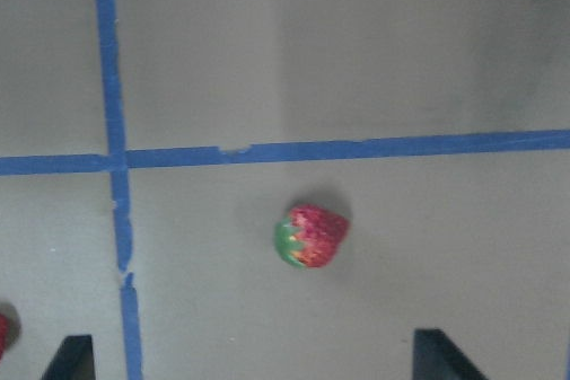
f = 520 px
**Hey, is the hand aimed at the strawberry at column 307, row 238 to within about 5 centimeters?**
yes

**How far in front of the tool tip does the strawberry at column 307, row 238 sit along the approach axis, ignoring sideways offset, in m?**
0.092 meters in the pointing direction.

